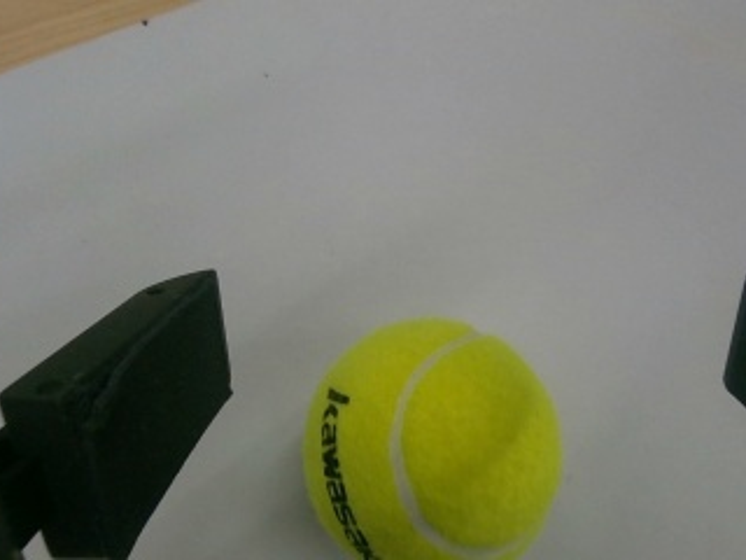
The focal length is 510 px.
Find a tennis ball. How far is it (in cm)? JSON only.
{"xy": [430, 449], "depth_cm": 10.6}
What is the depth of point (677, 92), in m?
0.274
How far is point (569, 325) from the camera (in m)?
0.201
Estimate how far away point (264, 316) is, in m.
0.176
